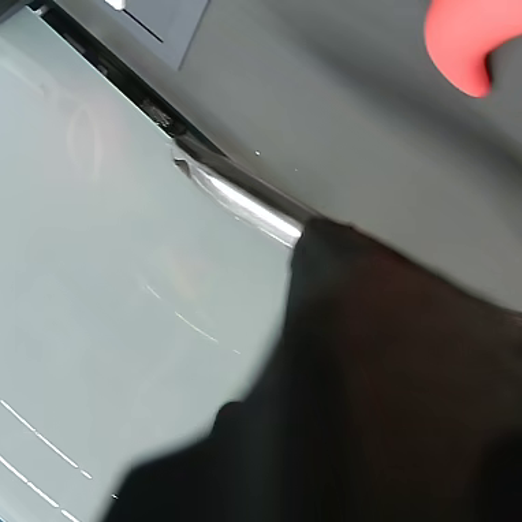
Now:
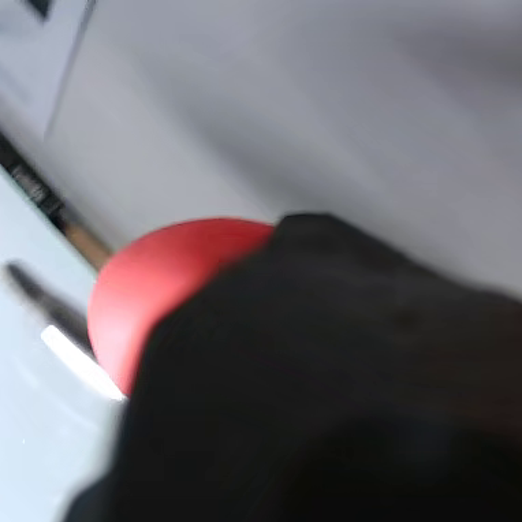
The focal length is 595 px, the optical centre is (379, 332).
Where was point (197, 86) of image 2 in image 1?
[308, 23]
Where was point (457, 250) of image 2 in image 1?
[496, 120]
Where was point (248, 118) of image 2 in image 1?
[347, 42]
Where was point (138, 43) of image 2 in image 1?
out of view
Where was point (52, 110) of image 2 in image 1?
[182, 52]
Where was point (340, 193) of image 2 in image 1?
[415, 88]
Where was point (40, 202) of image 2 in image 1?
[166, 131]
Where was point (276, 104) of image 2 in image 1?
[366, 30]
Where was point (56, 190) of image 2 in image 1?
[181, 120]
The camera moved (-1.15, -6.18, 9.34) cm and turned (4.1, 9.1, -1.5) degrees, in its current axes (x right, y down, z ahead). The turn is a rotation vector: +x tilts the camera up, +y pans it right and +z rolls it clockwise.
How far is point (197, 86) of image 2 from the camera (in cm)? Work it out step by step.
Same point in image 1: (308, 23)
Lens distortion: too large to triangulate
Depth ≈ 22.2 cm
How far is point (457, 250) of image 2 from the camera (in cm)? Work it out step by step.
Same point in image 1: (496, 120)
Lens distortion: too large to triangulate
Depth ≈ 22.0 cm
